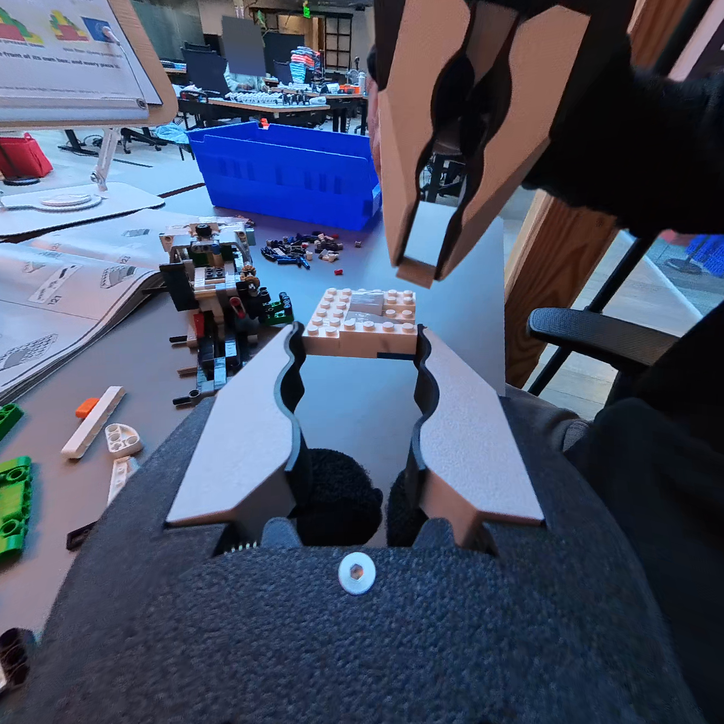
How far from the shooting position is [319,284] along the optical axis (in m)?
0.358

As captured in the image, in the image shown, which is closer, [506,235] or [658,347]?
[658,347]

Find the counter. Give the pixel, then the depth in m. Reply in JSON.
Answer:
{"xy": [129, 364], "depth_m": 0.243}

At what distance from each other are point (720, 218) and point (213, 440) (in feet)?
1.348

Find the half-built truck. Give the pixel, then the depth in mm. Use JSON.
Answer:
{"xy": [213, 282], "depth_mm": 253}

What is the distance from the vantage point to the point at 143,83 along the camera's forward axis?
0.426 meters

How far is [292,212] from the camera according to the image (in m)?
0.496

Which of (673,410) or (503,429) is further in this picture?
(673,410)

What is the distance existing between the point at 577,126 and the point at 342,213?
32.0 cm

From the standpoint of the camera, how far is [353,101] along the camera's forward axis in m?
3.817

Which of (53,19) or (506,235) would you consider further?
(506,235)

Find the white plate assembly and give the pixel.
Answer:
(362, 319)

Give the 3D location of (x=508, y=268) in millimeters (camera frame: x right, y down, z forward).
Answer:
(436, -278, 906)

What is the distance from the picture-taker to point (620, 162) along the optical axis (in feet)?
0.790

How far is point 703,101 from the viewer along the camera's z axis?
224 mm

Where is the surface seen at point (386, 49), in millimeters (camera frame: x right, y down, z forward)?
(9, -117, 113)

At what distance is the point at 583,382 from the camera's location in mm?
1371

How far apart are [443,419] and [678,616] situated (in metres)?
0.216

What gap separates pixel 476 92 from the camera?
140 mm

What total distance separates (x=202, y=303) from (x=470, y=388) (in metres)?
0.235
